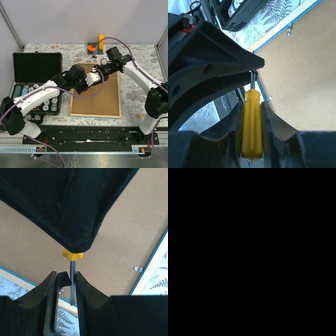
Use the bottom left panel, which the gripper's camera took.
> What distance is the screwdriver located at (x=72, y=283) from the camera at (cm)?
about 14.1 centimeters
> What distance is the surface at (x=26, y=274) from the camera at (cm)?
about 29.3 centimeters
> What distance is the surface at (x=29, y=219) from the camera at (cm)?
about 6.1 centimeters
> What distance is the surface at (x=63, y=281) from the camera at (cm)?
about 14.4 centimeters
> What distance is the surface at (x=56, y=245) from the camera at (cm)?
about 28.2 centimeters
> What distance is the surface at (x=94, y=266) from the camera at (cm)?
about 28.4 centimeters
